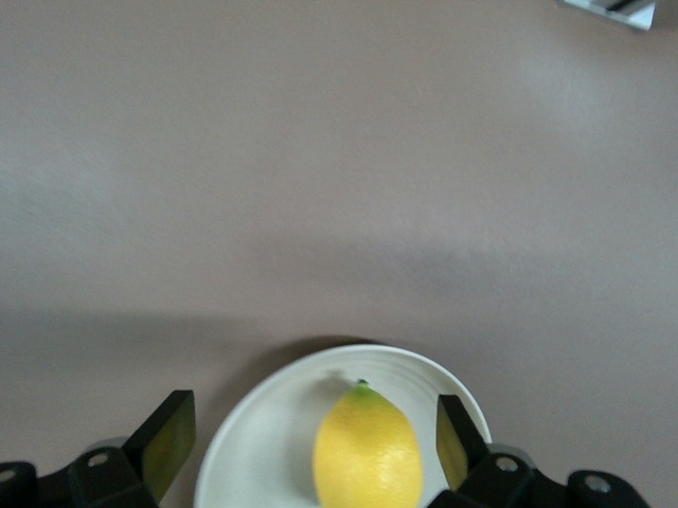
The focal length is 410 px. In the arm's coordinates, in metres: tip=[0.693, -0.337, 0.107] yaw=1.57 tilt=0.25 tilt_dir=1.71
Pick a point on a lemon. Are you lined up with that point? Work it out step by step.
Lemon: at (366, 452)
Spot straight below the gripper: (286, 345)
Error right in the image ≈ 0.036 m
Error up in the image ≈ -0.049 m
Image right, in the arm's axes = (cos(yaw), sin(yaw)) = (cos(1.57), sin(1.57)) = (0.001, 1.000)
Image up, in the arm's axes = (-sin(yaw), cos(yaw)) = (-1.000, 0.001)
Move = error right × image right + error up × image up = 0.036 × (0.001, 1.000) + (-0.049) × (-1.000, 0.001) = (0.049, 0.036) m
Target = tip + move = (0.693, -0.337) + (0.049, 0.036) = (0.742, -0.301) m
Length of the move = √(0.049² + 0.036²) = 0.061 m
Lined up (within 0.02 m)? 0.061 ≥ 0.02, so no
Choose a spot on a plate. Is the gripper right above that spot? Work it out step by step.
Plate: at (257, 465)
Spot straight below the gripper: (286, 345)
Error right in the image ≈ -0.022 m
Error up in the image ≈ -0.075 m
Image right, in the arm's axes = (cos(yaw), sin(yaw)) = (cos(1.57), sin(1.57)) = (0.001, 1.000)
Image up, in the arm's axes = (-sin(yaw), cos(yaw)) = (-1.000, 0.001)
Move = error right × image right + error up × image up = -0.022 × (0.001, 1.000) + (-0.075) × (-1.000, 0.001) = (0.075, -0.022) m
Target = tip + move = (0.693, -0.337) + (0.075, -0.022) = (0.768, -0.359) m
Length of the move = √(0.075² + (-0.022)²) = 0.078 m
Lined up (within 0.02 m)? 0.078 ≥ 0.02, so no
